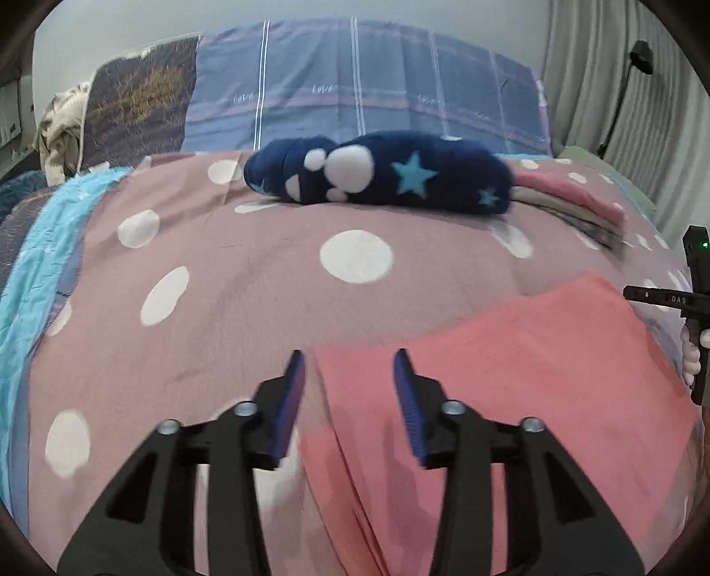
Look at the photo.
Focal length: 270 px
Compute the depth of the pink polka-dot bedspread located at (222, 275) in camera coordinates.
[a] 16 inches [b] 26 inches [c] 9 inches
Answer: c
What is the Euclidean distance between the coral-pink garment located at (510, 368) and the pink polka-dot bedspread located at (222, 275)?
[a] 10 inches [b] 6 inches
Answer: a
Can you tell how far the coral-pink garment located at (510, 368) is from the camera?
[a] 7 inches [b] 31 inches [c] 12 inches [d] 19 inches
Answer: a
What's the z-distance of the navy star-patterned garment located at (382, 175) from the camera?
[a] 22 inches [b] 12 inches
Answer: b
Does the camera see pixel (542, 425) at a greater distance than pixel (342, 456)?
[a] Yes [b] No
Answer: b
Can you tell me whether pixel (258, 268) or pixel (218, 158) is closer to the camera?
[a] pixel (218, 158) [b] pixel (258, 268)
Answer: b
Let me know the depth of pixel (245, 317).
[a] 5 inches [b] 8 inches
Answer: b
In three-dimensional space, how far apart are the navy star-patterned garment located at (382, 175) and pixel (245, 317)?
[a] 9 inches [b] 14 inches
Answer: a
